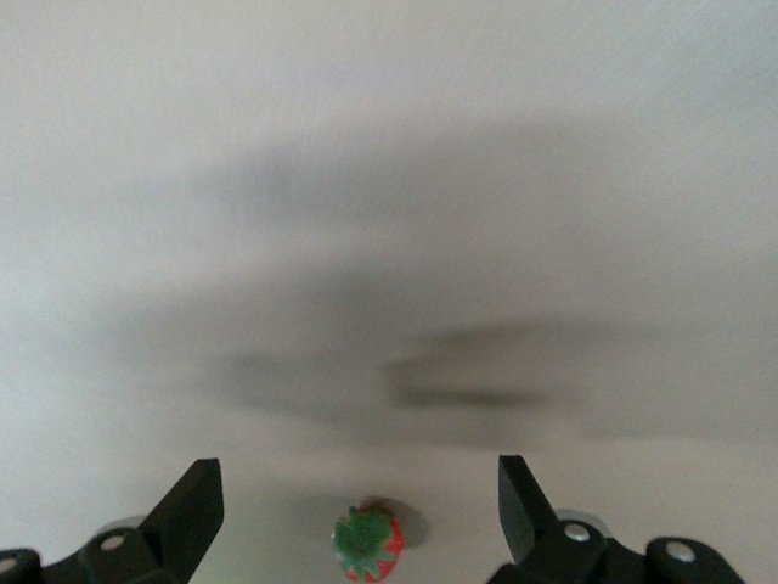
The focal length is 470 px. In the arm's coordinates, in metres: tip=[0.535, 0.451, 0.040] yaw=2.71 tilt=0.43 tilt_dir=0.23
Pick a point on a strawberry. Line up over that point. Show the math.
Strawberry: at (368, 535)
Going straight down, the gripper lands at: (398, 400)
Gap right in the picture ~ -0.009 m
Gap up in the picture ~ -0.062 m
Picture right, in the arm's axes = (cos(yaw), sin(yaw)) = (cos(2.71), sin(2.71)) = (-0.908, 0.418)
Picture up, in the arm's axes = (-sin(yaw), cos(yaw)) = (-0.418, -0.908)
Move = gap right * picture right + gap up * picture up = -0.009 * (-0.908, 0.418) + (-0.062) * (-0.418, -0.908) = (0.034, 0.053) m
Goal = tip + move = (0.535, 0.451) + (0.034, 0.053) = (0.569, 0.504) m
Length of the move = sqrt(0.034**2 + 0.053**2) = 0.063 m
Lined up already (within 0.02 m)? 0.063 >= 0.02, so no
